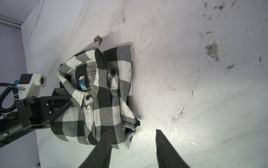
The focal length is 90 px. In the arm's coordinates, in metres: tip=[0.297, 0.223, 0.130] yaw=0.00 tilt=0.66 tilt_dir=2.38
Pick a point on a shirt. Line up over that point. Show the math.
Shirt: at (101, 89)
Where the gripper would land: (158, 106)
Gap right in the image ≈ -0.104 m
Gap up in the image ≈ 0.032 m
Image right, in the arm's axes = (cos(yaw), sin(yaw)) = (cos(0.00), sin(0.00)) = (1.000, 0.000)
Image up, in the arm's axes = (-sin(yaw), cos(yaw)) = (0.000, 1.000)
Move = gap right × image right + gap up × image up = -0.104 × (1.000, 0.000) + 0.032 × (0.000, 1.000) = (-0.104, 0.032) m
New position = tip + move = (0.297, 0.223) + (-0.104, 0.032) = (0.193, 0.255) m
Distance to move = √((-0.104)² + 0.032²) = 0.109 m
Already lined up (within 0.02 m)? 0.109 ≥ 0.02, so no
